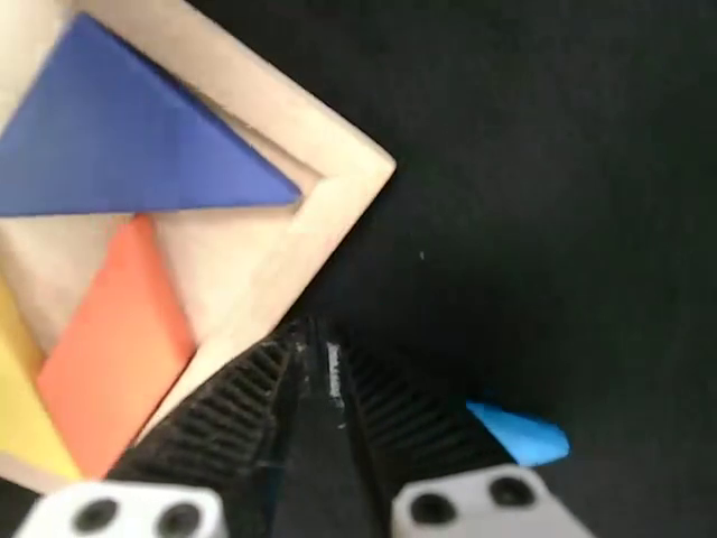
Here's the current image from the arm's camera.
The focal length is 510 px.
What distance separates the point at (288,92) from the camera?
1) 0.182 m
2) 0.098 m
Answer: 2)
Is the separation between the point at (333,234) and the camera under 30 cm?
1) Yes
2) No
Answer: 1)
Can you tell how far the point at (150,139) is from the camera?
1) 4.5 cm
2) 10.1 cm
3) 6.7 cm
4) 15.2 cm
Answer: 2)
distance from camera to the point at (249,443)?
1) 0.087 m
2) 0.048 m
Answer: 1)
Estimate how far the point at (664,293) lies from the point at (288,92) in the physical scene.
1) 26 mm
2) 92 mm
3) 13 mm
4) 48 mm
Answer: 2)
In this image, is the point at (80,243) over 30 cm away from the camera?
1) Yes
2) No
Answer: 2)
